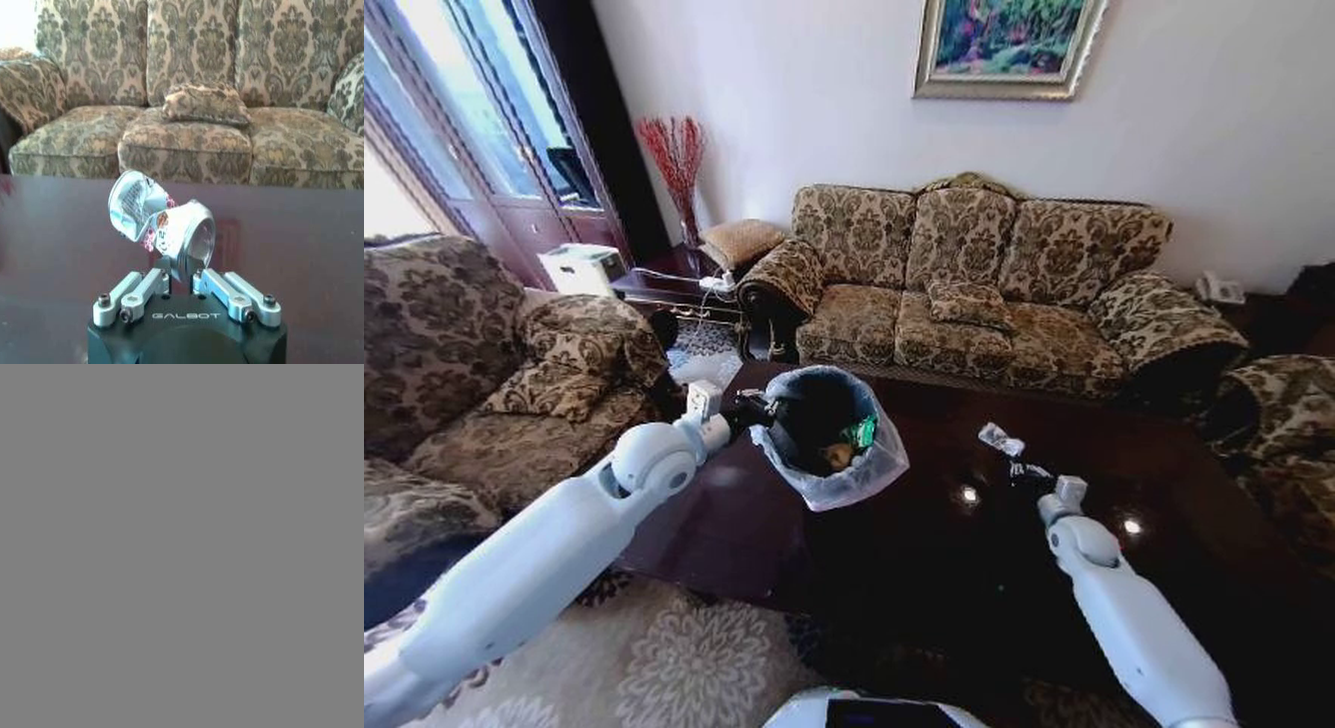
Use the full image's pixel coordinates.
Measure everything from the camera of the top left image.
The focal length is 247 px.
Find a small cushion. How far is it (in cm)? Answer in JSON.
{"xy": [207, 104], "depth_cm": 114.6}
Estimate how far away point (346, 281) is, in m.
0.410
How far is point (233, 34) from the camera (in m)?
1.444
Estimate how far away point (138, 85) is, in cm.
155.6
